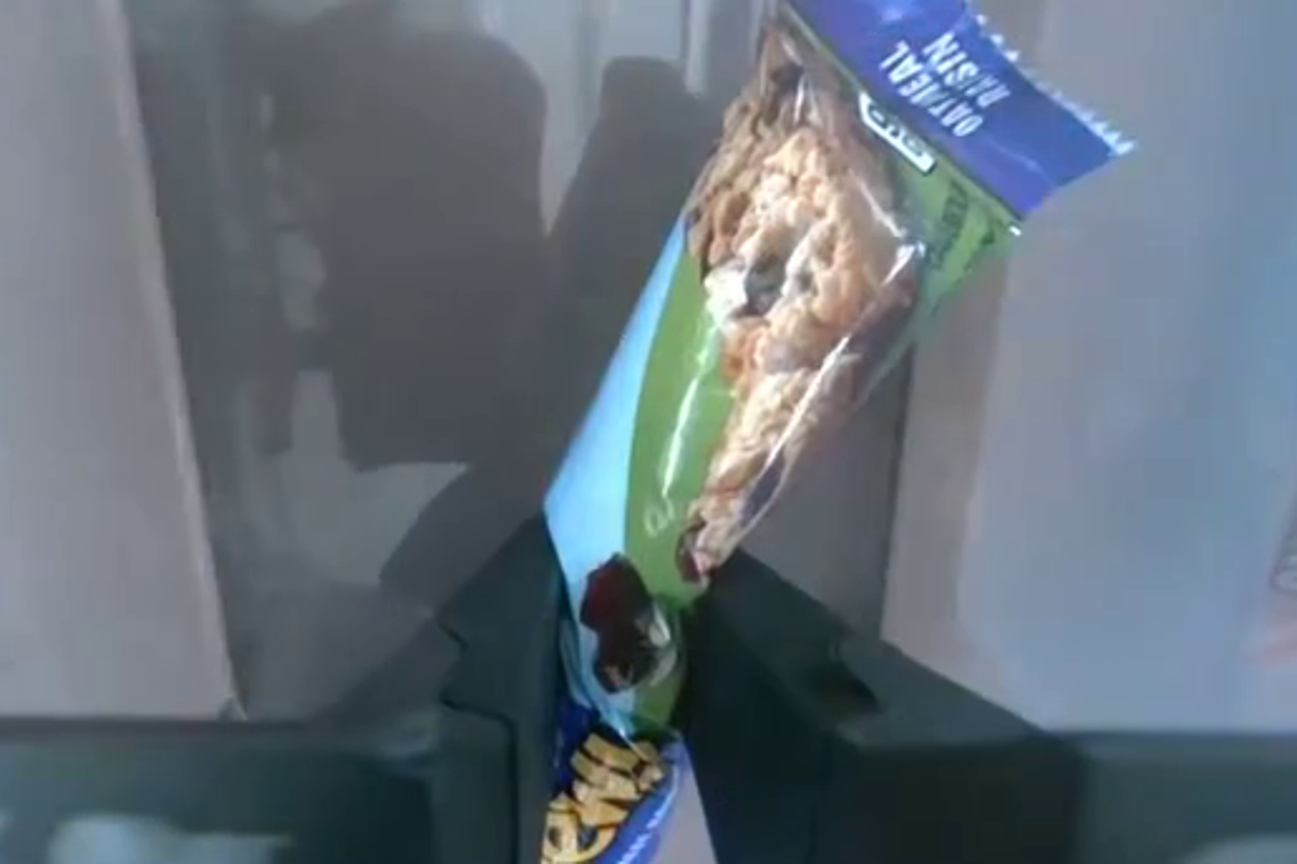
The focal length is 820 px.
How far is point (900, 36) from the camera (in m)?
0.077
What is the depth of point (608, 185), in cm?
12.3
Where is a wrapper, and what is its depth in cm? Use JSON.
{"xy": [900, 142], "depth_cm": 7.5}
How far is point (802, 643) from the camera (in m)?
0.071
